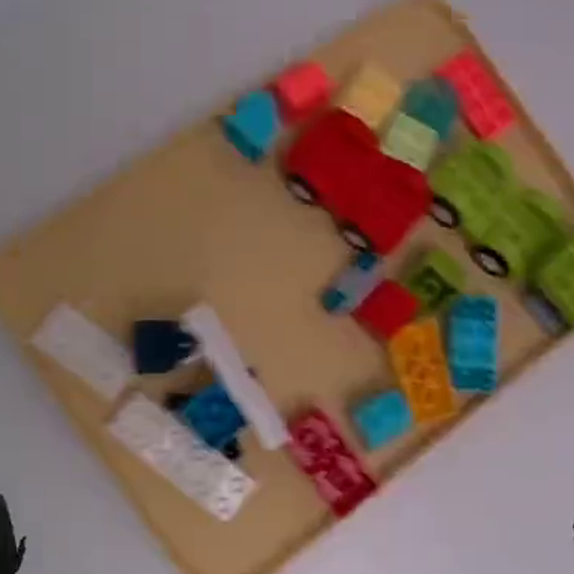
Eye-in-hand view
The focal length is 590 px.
<question>Teleop here, how wide is the yellow lego block at (419, 359) so I can set the jaws? A rough figure will do.</question>
<answer>Looks like 3 cm.</answer>
<question>Tell me the actual length of the yellow lego block at (419, 359). A rough figure will do.</question>
<answer>I'd guess 7 cm.</answer>
